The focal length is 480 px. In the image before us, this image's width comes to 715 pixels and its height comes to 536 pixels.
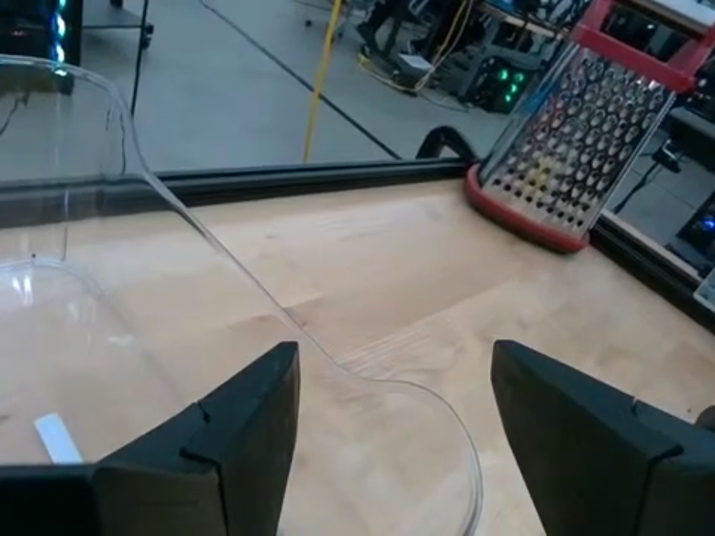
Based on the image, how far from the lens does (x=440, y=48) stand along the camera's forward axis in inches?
173.50

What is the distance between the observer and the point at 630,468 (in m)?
0.062

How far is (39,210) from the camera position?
0.919ft

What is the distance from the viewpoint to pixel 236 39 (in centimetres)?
363.2

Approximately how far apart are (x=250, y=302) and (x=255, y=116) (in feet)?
8.389

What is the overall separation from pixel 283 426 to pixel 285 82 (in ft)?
11.413

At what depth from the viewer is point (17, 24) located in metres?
1.898

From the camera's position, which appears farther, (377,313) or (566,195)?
(566,195)

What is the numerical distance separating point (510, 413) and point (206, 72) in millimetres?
3191

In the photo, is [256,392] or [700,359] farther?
[700,359]

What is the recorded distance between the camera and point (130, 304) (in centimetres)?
26.4

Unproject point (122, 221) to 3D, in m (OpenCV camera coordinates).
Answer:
(-0.155, -0.031, 0.315)

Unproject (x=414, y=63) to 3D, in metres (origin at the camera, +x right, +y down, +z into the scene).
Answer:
(0.502, -1.799, 4.257)

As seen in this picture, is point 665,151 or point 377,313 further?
point 665,151

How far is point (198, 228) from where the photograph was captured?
336 mm

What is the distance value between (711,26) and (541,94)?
14.8 centimetres

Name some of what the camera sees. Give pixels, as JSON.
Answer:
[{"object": "clear container", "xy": [48, 283]}]

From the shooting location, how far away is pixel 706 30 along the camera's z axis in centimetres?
43.7
